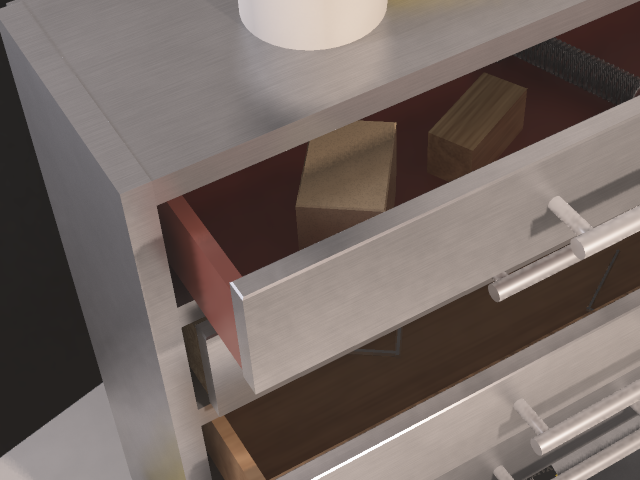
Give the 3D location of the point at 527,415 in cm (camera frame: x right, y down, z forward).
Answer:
(12.1, 10.3, 69.1)

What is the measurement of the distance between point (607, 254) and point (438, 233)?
321mm

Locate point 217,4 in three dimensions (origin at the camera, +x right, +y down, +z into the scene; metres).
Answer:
(-0.053, -0.121, 0.609)

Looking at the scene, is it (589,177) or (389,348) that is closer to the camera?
(589,177)

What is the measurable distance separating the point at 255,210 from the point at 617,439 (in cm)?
43.6

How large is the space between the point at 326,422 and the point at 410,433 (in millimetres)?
94

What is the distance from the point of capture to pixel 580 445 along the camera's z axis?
81.6 cm

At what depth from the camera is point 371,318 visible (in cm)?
55.3

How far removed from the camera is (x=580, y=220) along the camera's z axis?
55.8 cm

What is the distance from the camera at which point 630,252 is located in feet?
2.703

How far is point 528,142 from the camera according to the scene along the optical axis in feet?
2.134

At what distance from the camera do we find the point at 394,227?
0.519m

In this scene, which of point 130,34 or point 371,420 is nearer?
point 130,34

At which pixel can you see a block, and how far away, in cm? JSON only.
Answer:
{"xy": [476, 128], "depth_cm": 61.7}

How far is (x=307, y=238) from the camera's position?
22.50 inches

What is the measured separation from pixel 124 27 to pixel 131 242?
126 millimetres

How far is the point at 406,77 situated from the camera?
1.851 feet

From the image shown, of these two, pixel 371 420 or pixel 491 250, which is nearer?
pixel 491 250
